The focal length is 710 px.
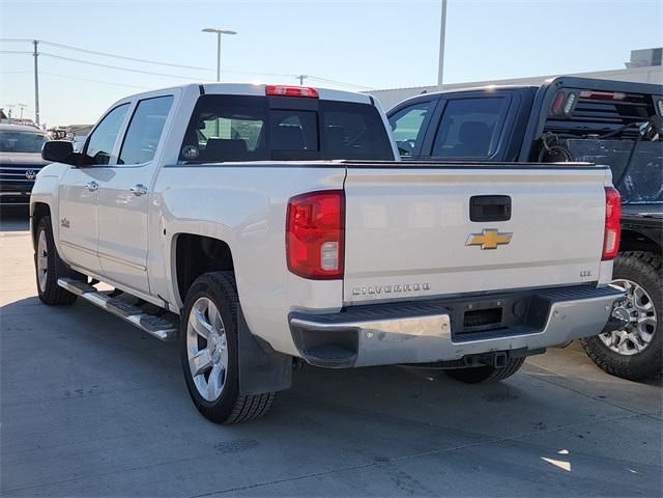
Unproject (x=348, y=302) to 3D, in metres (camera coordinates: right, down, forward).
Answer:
(0.08, 0.26, 3.40)

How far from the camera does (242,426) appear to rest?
419cm

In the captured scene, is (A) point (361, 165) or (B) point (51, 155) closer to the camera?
(A) point (361, 165)

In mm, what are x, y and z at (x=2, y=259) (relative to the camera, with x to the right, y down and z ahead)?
(-4559, 151, 9812)

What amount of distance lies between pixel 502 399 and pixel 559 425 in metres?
0.51

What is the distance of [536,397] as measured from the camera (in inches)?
192

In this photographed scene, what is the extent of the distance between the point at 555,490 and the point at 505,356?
2.33ft

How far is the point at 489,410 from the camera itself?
15.1 feet

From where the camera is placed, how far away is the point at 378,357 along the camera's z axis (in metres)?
3.39

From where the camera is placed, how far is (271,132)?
17.4ft

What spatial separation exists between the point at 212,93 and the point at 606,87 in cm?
341

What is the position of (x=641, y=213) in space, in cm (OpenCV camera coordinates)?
(231, -27, 527)

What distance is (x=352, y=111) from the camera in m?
5.74

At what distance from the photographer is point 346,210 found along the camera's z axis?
3.33 m

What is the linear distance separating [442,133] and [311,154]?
5.49 feet

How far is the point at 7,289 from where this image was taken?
7875 mm

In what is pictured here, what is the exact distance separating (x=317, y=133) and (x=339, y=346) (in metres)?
2.54

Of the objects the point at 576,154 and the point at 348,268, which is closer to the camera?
the point at 348,268

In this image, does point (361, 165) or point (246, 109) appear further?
point (246, 109)

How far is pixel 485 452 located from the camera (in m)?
3.93

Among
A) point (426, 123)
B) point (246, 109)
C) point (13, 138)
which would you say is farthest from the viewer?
point (13, 138)

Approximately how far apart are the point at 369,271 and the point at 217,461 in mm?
1328

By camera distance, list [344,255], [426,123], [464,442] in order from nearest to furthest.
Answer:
[344,255] < [464,442] < [426,123]
